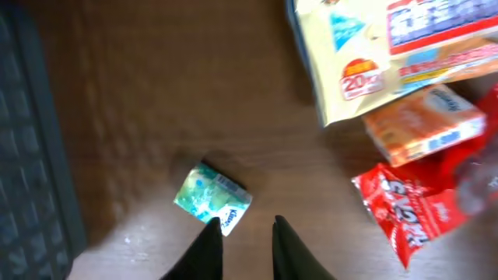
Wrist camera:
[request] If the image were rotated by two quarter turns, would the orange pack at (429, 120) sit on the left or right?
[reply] left
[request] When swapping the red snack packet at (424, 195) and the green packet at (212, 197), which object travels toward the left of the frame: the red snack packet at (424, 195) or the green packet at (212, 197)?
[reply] the red snack packet
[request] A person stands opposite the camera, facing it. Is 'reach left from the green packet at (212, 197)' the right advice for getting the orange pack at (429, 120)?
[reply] yes
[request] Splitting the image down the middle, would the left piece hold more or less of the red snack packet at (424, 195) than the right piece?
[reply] less
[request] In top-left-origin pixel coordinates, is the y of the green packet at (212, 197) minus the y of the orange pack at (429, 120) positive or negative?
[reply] positive
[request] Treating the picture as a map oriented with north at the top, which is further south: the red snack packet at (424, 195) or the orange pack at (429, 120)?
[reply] the red snack packet
